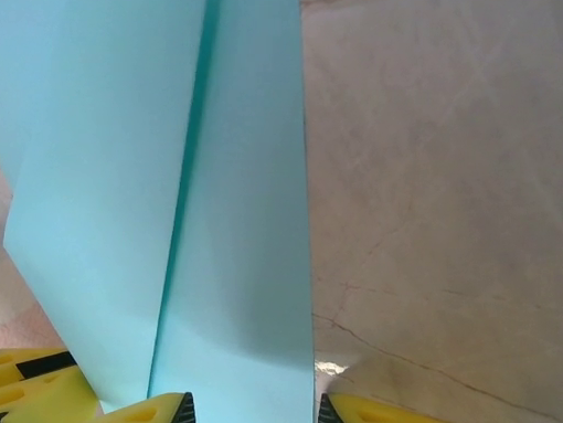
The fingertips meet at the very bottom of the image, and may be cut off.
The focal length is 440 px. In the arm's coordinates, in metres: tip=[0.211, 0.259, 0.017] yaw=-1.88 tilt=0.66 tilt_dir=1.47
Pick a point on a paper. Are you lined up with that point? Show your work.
Paper: at (150, 157)
Spot straight below the gripper: (279, 387)
Gap right in the picture ≈ -0.031 m
Gap up in the picture ≈ 0.049 m
Picture right, in the arm's axes = (cos(yaw), sin(yaw)) = (cos(-1.88), sin(-1.88)) = (-0.304, -0.953)
Picture up, in the arm's axes = (-sin(yaw), cos(yaw)) = (0.953, -0.304)
Move = gap right × picture right + gap up × picture up = -0.031 × (-0.304, -0.953) + 0.049 × (0.953, -0.304) = (0.056, 0.015) m
Target = tip + move = (0.211, 0.259) + (0.056, 0.015) = (0.267, 0.274) m
Distance to move = √(0.056² + 0.015²) = 0.058 m
Lined up (within 0.02 m)? 0.058 ≥ 0.02, so no
